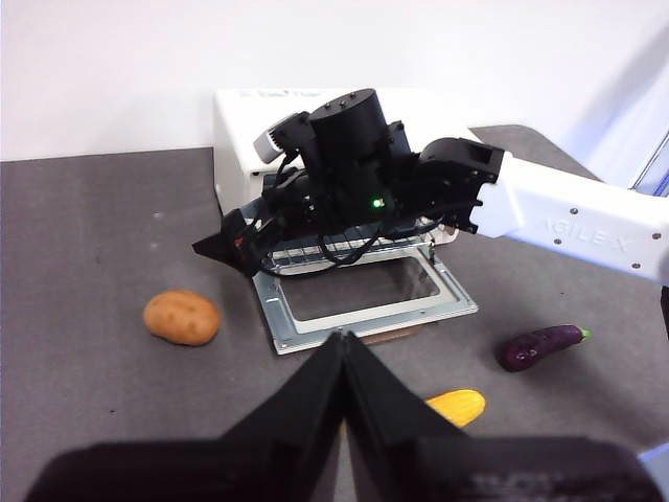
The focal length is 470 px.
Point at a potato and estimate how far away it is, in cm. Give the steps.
Location: (183, 316)
Endpoints: (147, 302), (216, 332)
Apparent span = sqrt((216 - 147)**2 + (332 - 302)**2) = 75 px
Actual span ~ 9.0 cm
Distance = focal length * actual span / apparent span = 470 * 9.0 / 75 = 56.4 cm
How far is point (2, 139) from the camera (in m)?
0.782
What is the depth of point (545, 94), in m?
1.214
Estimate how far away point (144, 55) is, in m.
0.779
